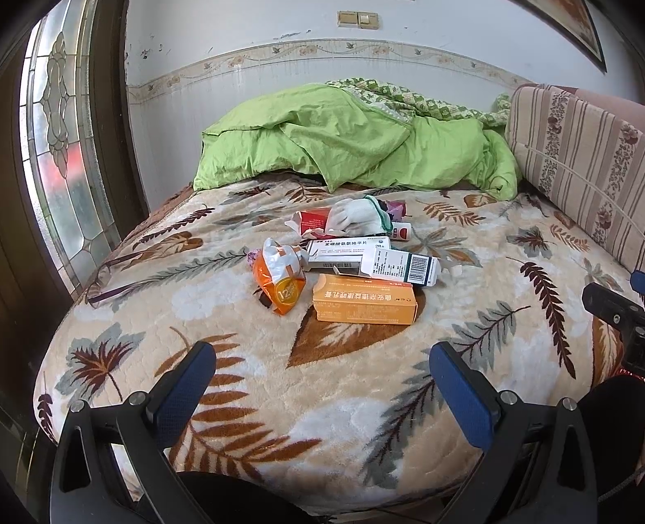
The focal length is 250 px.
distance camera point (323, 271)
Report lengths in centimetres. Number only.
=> 34
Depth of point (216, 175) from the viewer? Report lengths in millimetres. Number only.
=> 708
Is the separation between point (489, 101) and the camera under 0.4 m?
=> Nope.
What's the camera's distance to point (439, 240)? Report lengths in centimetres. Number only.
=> 41
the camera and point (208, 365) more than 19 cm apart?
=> Nope.
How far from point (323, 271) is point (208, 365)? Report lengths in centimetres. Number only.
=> 25
